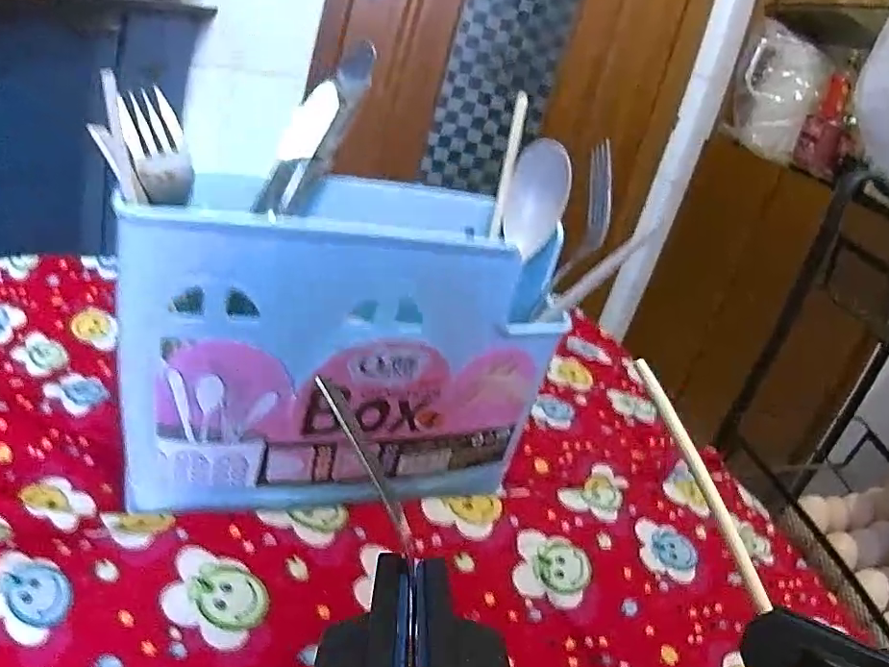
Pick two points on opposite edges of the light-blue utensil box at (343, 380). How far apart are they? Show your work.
Real size ≈ 14.1 cm
Edges: (340, 176), (346, 500)
Size in pixels = √((346 − 340)² + (500 − 176)²) = 324 px
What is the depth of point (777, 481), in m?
0.44
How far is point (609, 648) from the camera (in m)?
0.23
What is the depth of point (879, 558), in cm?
39.4
